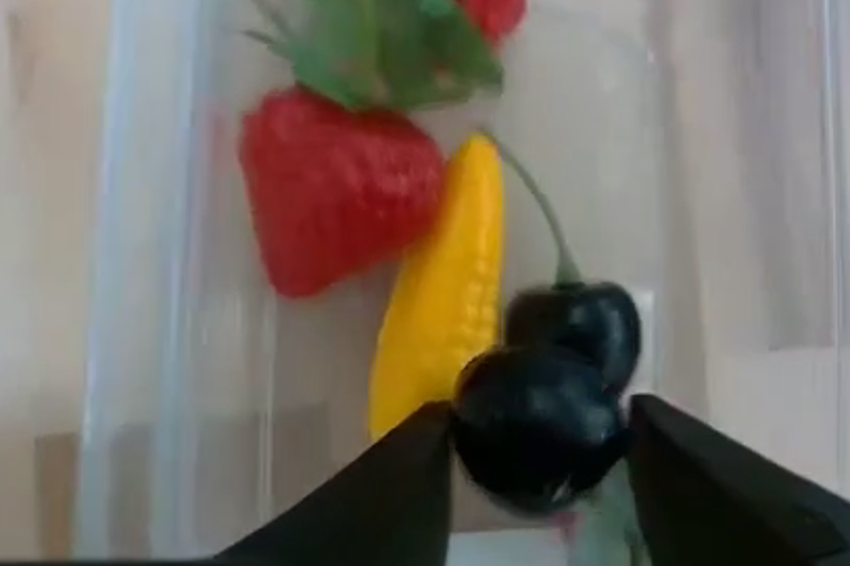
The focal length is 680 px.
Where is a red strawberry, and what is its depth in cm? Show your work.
Pixel: (345, 168)
Edge pixels: (252, 204), (440, 153)
Size in the image = √((440 − 252)² + (204 − 153)²) = 195 px
Physical size ≈ 3.2 cm
Distance from the camera = focal length × physical size ÷ size in the image = 680 × 3.2 ÷ 195 = 11.2 cm
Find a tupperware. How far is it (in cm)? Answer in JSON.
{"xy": [721, 111], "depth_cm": 16.5}
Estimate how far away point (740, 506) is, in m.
0.069
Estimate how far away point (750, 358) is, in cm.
16.4
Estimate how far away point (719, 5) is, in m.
0.168
